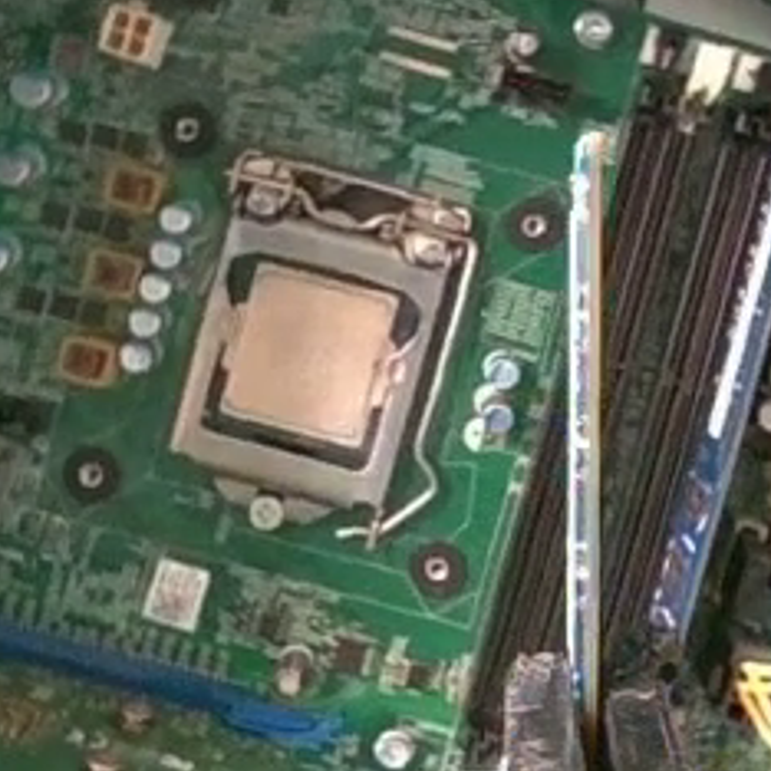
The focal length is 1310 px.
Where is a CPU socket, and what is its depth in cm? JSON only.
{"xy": [337, 291], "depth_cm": 26.9}
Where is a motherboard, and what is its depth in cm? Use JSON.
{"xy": [140, 515], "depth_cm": 27.4}
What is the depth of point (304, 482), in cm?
27.1
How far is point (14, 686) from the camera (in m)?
0.249
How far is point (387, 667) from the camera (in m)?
0.275
